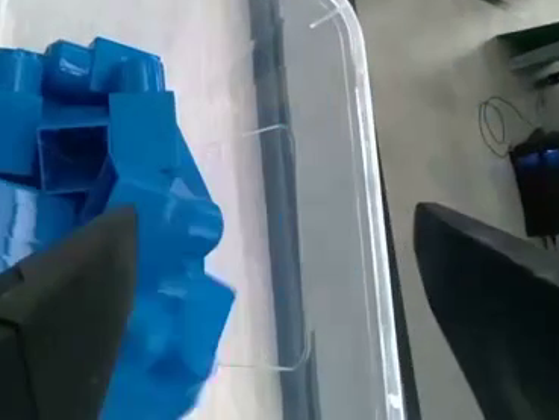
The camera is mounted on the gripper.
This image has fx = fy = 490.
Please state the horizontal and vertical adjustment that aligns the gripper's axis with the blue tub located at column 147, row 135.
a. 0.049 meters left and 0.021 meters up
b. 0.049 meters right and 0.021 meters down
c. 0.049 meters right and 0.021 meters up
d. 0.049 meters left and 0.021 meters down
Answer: d.
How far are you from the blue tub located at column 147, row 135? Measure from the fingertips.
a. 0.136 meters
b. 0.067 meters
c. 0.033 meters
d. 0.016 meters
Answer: a.
